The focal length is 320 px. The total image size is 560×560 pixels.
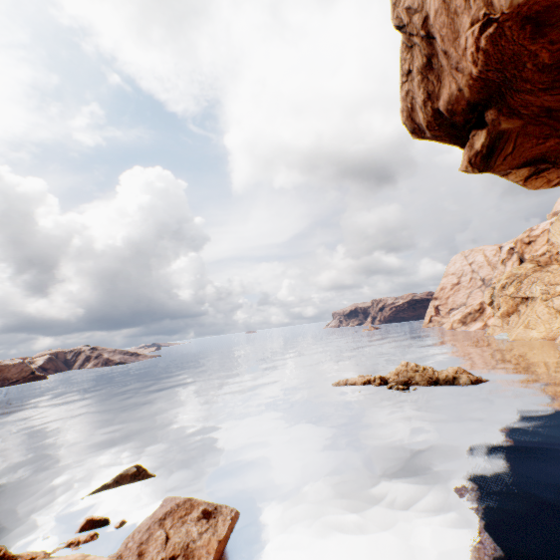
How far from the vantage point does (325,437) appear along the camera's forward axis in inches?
952

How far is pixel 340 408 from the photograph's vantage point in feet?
103

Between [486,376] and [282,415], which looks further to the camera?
[486,376]

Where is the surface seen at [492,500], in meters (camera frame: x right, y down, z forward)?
(9.77, 10.16, 13.99)

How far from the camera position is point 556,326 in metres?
54.7

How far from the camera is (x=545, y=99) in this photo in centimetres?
1601

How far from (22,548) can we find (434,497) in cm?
2031

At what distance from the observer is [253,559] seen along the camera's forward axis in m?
12.4

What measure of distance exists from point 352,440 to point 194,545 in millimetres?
14091

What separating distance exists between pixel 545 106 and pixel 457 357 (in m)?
42.5

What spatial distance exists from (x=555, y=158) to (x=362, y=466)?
21.8 meters

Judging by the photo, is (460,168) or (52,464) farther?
(52,464)

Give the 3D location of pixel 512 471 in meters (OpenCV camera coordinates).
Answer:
(12.24, 10.12, 16.07)

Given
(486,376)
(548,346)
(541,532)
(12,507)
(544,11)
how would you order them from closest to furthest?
1. (541,532)
2. (544,11)
3. (12,507)
4. (486,376)
5. (548,346)

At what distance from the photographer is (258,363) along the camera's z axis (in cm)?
7716

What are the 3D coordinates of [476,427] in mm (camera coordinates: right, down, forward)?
(14066, 10625, 22022)

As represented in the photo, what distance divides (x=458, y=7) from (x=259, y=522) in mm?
26761

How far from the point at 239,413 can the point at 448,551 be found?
25852mm

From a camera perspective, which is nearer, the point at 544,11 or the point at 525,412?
the point at 544,11

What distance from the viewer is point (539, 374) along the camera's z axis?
1333 inches

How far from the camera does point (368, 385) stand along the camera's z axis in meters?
39.5

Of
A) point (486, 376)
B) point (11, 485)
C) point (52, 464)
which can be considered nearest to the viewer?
point (11, 485)

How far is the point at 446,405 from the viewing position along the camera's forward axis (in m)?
27.9
